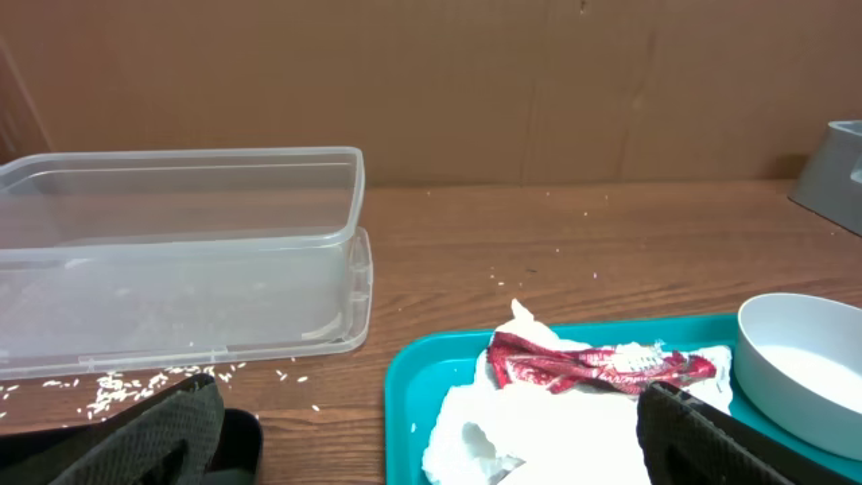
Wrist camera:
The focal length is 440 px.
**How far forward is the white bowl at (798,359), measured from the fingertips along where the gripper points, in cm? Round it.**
18

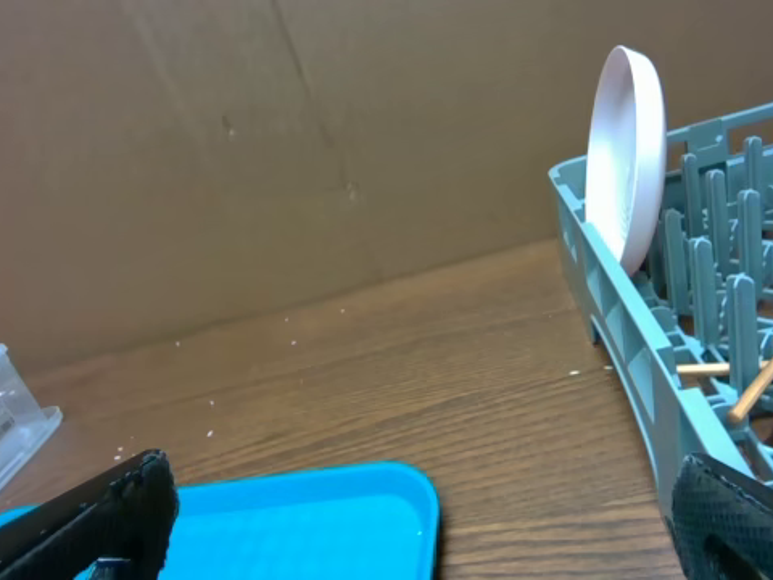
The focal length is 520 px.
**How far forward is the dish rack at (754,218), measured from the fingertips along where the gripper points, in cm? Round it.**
29

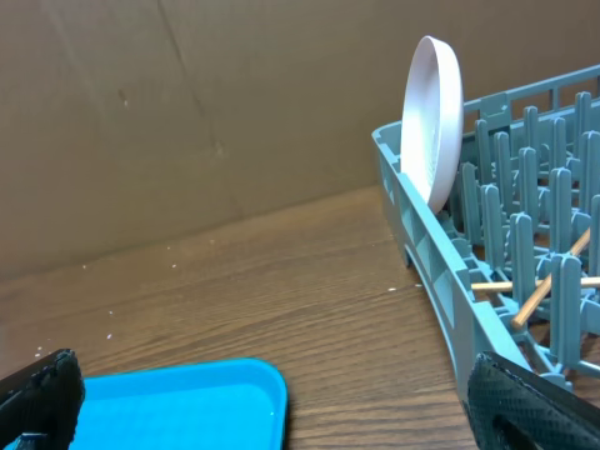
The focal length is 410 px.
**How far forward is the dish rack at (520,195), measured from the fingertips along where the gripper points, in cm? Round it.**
29

